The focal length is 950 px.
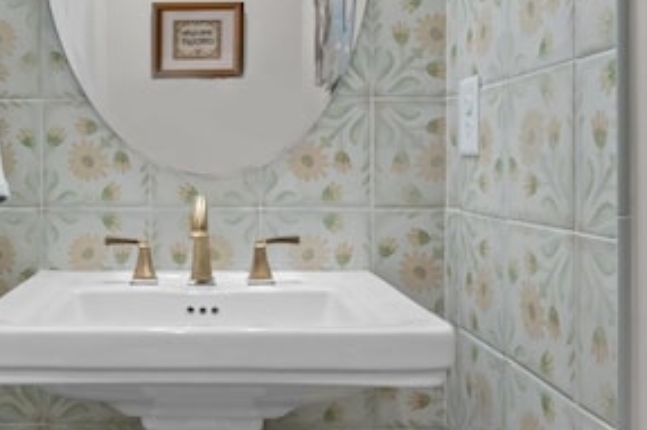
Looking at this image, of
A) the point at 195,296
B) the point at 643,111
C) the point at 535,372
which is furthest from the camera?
the point at 195,296

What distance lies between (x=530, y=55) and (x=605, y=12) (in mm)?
245

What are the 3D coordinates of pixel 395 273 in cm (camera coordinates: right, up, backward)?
(13, -11, -177)

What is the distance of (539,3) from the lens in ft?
4.17

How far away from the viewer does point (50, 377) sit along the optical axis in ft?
3.80

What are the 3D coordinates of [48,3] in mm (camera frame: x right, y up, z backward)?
(-503, 390, -1674)

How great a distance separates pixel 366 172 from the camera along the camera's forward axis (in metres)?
1.75

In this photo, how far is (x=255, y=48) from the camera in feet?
5.65

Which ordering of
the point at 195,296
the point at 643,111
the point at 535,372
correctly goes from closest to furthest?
the point at 643,111, the point at 535,372, the point at 195,296

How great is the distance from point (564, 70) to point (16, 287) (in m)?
0.99

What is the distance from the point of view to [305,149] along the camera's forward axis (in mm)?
1738

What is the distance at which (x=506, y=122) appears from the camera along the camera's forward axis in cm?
141

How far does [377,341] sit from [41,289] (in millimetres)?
611

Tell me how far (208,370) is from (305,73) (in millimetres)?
725

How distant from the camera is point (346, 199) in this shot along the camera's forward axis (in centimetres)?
175

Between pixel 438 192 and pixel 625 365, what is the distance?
2.50 feet

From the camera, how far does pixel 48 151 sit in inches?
66.3

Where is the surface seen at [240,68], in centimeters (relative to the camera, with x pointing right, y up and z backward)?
(-15, 27, -173)

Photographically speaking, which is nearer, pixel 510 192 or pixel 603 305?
pixel 603 305

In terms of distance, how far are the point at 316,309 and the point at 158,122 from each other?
451 mm

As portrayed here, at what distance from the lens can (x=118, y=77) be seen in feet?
5.57

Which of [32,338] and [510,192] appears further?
[510,192]

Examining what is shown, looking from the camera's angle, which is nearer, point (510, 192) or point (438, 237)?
point (510, 192)
